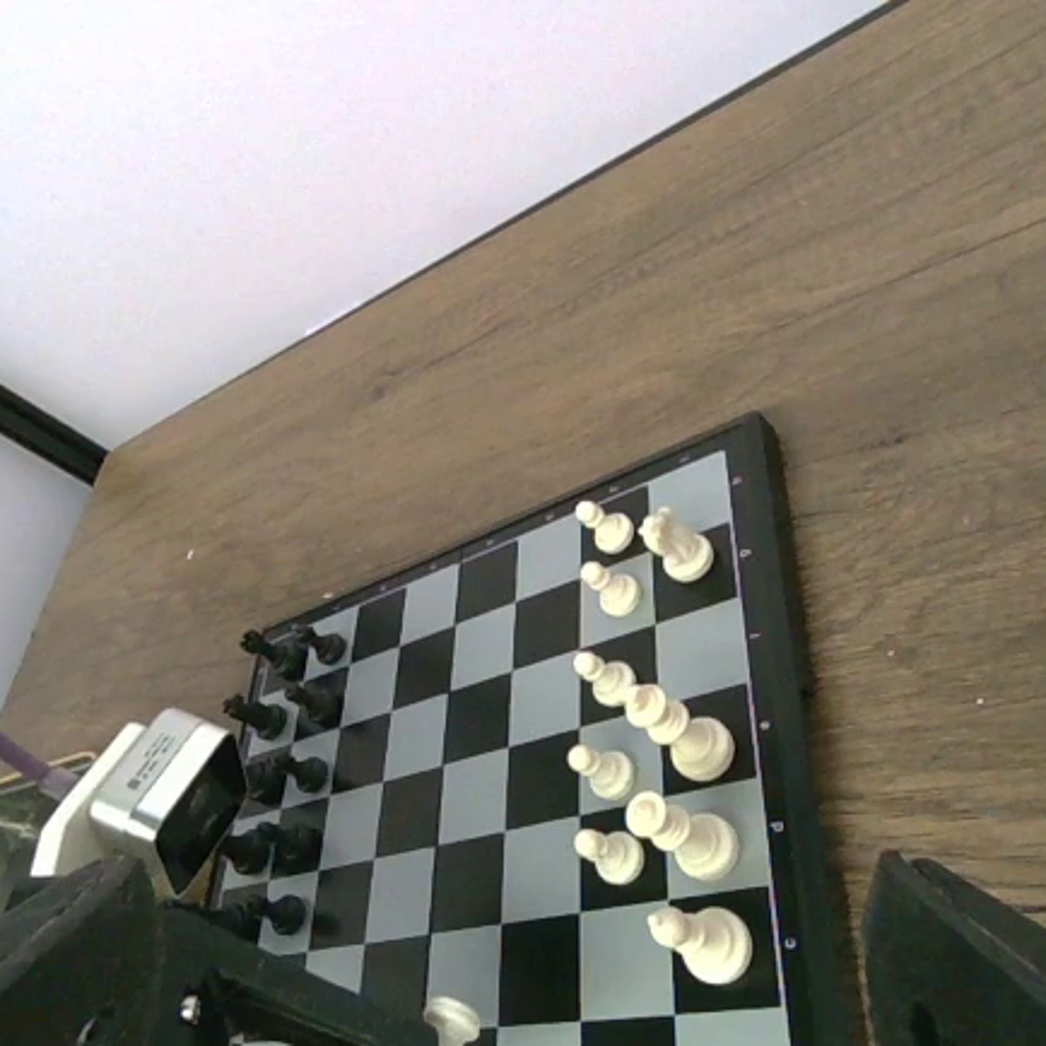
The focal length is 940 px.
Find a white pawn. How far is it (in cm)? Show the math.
Pixel: (709, 938)
Edges: (700, 912), (700, 979)
Span in pixels = 979 − 912 = 67 px
Actual span ≈ 1.9 cm
Distance = focal length × actual span ÷ span in pixels = 940 × 1.9 ÷ 67 = 26.7 cm
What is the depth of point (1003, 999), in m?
0.069
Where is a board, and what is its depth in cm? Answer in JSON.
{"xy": [447, 890], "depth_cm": 33.4}
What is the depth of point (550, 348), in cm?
47.9
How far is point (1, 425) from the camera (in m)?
0.828
